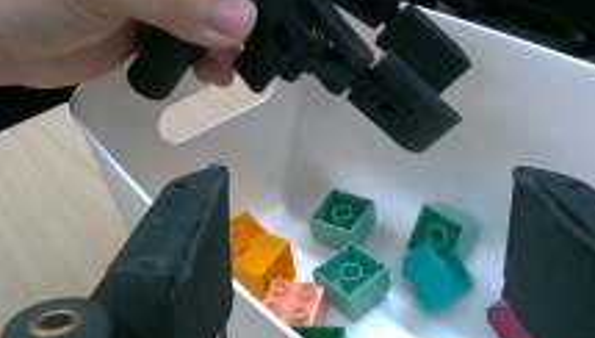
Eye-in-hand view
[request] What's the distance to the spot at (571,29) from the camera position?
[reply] About 1.663 m
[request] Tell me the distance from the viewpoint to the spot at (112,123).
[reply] About 0.321 m
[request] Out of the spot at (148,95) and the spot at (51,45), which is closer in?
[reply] The spot at (51,45)
